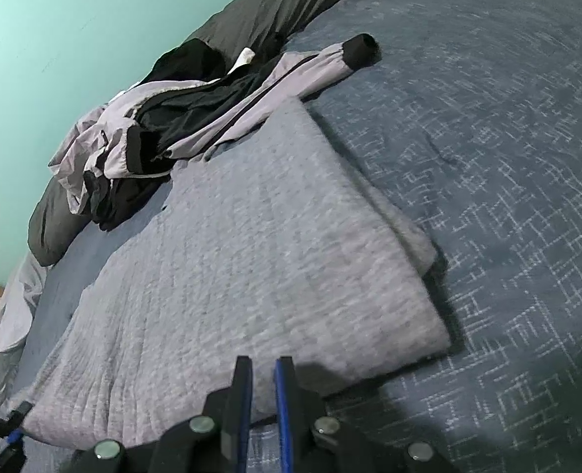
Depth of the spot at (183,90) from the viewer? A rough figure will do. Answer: Approx. 53cm.
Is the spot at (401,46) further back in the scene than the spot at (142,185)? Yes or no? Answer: No.
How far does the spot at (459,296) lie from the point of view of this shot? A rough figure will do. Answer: Approx. 13cm.
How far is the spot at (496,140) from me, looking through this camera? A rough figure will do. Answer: Approx. 16cm.
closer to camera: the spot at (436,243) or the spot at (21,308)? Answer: The spot at (436,243).
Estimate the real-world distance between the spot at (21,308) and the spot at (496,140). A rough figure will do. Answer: Approx. 147cm.
